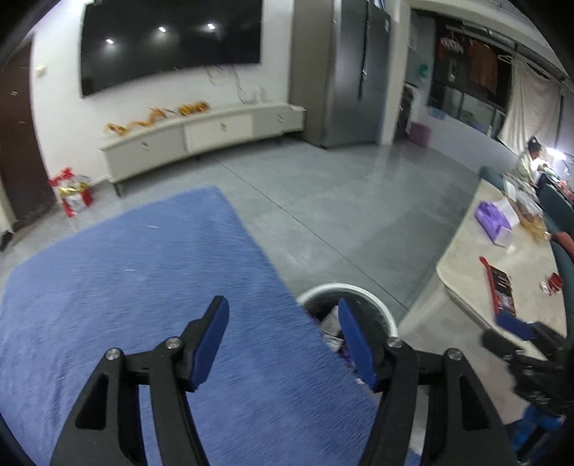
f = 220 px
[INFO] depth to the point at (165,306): 9 in.
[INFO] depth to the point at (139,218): 13 in.
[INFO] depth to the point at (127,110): 46 in.
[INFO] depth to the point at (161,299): 9 in.
